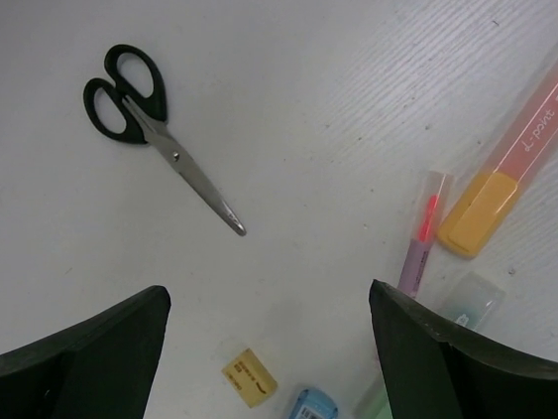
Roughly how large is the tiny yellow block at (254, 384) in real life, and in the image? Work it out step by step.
Physical size ≈ 3.3 cm
Endpoints: (235, 359), (266, 399)
Size in pixels = √((266 - 235)² + (399 - 359)²) = 51 px
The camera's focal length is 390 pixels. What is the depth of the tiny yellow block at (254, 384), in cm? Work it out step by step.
Distance = focal length × physical size / size in pixels = 390 × 3.3 / 51 = 25.2 cm
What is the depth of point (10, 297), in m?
0.34
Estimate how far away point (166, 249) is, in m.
0.28
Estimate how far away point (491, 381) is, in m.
0.06
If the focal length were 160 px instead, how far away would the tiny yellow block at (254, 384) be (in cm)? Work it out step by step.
Distance = focal length × physical size / size in pixels = 160 × 3.3 / 51 = 10.4 cm
